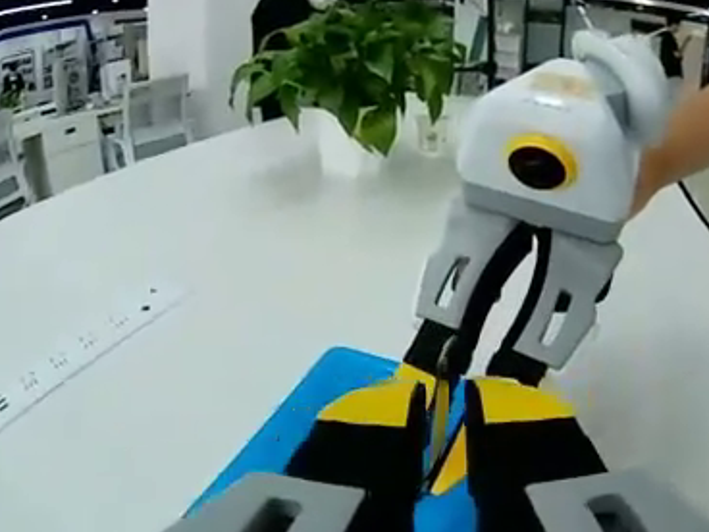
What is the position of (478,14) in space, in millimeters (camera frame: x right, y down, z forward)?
(550, -1182, 1587)

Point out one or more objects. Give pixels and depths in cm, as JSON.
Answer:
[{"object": "potted plant", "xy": [359, 60], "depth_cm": 54.6}]

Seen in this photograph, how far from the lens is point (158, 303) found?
0.401 m

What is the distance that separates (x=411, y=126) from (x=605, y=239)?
101.1 centimetres

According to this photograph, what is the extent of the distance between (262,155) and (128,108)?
69.20 inches

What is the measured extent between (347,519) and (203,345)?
31.7 cm

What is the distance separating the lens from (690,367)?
248 mm

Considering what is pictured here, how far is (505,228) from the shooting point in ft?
0.578

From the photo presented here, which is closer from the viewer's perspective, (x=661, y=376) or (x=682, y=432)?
(x=682, y=432)

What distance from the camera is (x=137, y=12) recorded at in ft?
14.268

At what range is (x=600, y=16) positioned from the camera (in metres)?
3.924

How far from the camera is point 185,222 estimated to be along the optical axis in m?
0.578

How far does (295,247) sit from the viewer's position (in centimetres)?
49.8

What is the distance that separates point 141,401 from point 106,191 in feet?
2.022

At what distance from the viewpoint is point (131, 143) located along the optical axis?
214.1cm

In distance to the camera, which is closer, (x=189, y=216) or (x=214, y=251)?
(x=214, y=251)

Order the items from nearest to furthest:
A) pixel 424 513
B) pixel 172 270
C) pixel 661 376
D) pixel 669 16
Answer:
pixel 424 513 < pixel 661 376 < pixel 172 270 < pixel 669 16

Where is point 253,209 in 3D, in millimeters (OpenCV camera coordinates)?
(-158, -82, 612)
